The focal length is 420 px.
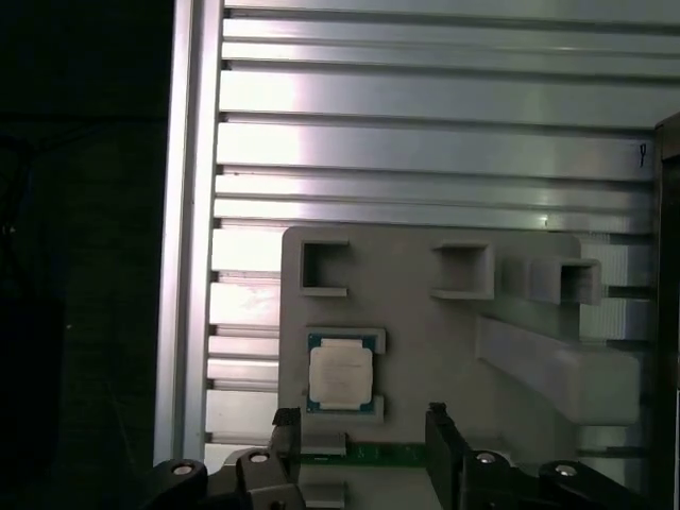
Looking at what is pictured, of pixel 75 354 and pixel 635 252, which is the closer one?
pixel 635 252

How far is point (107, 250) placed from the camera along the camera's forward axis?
1152 mm

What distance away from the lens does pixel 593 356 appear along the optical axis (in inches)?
6.52

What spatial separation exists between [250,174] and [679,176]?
0.306m

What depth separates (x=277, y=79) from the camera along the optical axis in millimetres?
316

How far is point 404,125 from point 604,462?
0.292 metres

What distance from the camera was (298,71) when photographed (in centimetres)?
31.6

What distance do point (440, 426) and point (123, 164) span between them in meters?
1.231

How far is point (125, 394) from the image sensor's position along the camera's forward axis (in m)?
1.138

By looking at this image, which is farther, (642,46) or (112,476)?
(112,476)

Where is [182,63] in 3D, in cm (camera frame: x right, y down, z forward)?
(-11.7, -14.7, 31.4)

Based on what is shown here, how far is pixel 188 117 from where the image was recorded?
0.315m

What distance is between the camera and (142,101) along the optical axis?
1145mm

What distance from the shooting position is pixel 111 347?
1144mm

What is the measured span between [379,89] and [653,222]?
0.735 ft

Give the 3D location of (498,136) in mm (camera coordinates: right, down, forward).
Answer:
(120, -92, 314)

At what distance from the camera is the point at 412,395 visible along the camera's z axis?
30.4 centimetres

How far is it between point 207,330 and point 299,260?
0.101 metres

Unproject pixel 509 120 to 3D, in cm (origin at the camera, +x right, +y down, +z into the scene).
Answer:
(12.9, -10.4, 31.4)

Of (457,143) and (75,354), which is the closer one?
(457,143)

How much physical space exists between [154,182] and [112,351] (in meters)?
0.476
